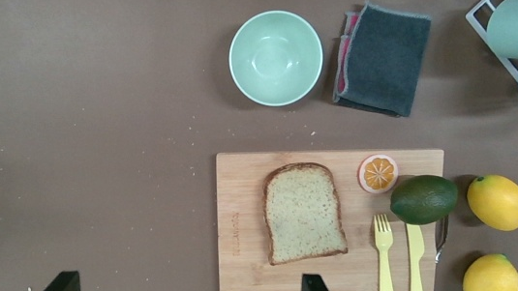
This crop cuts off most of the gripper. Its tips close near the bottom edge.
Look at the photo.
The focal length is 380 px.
(1) What move in the plane normal to the approach direction makes the tool tip face the cutting board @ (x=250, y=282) head-on (cm)?
Solution: right by 6.2, down by 19.4
(2) Is the bread slice @ (x=301, y=202) further left than the gripper is?
Solution: no
(3) Compute the depth of the cutting board in camera coordinates. [cm]
Solution: 57.1
(4) From the fingertips, how far forward (along the gripper axis) is the bread slice @ (x=301, y=202) (cm)?
Solution: 35.5
